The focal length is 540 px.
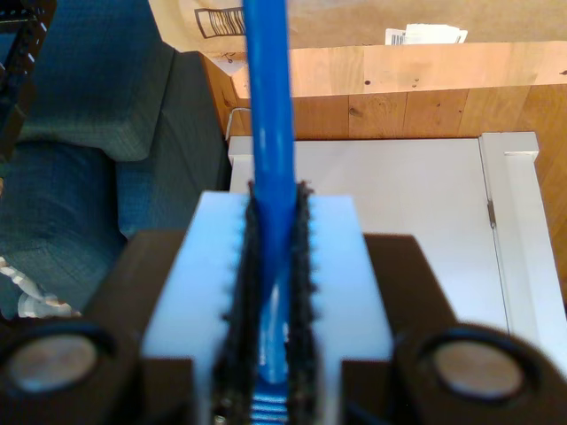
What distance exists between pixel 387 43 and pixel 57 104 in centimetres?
78.6

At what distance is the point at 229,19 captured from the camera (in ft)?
1.659

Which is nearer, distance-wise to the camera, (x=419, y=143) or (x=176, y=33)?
(x=176, y=33)

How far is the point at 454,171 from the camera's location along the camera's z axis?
192.1 cm

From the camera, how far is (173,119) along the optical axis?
4.454 feet

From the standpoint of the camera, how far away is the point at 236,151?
206.5cm

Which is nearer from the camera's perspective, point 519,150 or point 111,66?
point 111,66

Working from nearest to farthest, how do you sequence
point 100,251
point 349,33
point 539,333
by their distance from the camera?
point 349,33, point 100,251, point 539,333

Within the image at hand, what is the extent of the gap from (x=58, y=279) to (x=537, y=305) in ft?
4.320

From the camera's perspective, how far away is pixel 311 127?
2009 mm

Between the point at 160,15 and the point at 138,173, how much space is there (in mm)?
707

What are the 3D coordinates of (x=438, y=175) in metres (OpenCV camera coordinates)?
(0.529, -0.124, 1.920)

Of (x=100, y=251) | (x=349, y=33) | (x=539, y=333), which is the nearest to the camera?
(x=349, y=33)

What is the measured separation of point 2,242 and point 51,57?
1.438ft

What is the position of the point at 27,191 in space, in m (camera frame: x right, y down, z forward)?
(-0.483, -0.035, 0.999)

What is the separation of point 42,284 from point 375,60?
2.598ft

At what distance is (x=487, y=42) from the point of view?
0.519 metres

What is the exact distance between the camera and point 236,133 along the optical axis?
206.2cm

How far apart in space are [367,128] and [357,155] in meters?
0.103

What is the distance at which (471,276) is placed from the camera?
168.9 cm

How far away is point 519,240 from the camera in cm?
173.2

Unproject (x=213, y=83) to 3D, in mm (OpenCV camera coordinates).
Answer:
(-259, -433, 1843)

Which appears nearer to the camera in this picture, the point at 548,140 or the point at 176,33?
the point at 176,33
